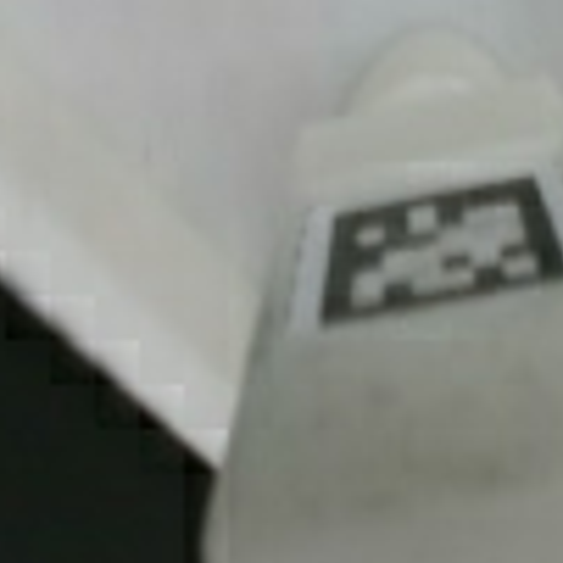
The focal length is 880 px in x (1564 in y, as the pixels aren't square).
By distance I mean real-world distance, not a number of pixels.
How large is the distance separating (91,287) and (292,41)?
36 millimetres

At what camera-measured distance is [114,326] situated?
0.398ft

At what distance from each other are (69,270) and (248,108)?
31 millimetres

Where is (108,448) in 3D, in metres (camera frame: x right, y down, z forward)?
(-0.028, 0.016, 0.151)

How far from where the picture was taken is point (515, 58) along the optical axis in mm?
130

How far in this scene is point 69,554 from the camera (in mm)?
155

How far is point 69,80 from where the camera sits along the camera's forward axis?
0.461ft

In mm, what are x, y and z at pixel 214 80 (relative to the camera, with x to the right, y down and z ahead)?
(-10, -17, 138)

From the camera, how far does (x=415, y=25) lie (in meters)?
0.132

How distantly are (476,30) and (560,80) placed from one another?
13mm

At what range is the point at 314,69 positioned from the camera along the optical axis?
135 millimetres

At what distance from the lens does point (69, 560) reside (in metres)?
0.155

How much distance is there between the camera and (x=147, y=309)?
12.0 centimetres

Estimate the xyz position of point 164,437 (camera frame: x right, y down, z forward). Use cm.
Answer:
(-1.9, 1.5, 14.9)

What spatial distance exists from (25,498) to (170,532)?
24mm

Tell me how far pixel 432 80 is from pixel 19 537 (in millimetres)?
82

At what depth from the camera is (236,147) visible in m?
0.139
